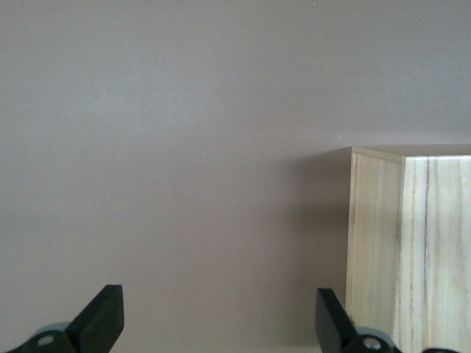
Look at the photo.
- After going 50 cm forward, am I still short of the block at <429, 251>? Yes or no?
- no
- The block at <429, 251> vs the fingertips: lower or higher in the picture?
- higher
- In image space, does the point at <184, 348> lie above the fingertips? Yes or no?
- no
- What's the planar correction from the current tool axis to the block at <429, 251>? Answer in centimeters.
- 25.2 cm to the right, 4.8 cm down
